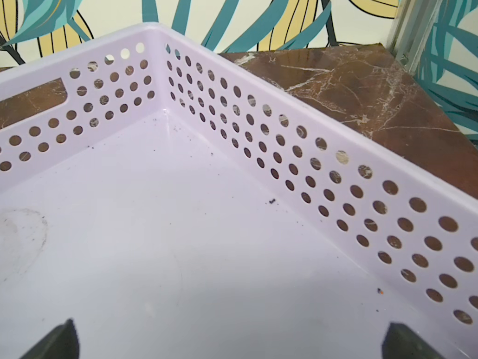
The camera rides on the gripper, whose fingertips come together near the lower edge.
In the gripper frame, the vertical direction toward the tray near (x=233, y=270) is down.
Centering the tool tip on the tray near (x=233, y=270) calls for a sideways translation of 0.3 cm to the right.
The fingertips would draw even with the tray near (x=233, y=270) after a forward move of 9.3 cm.
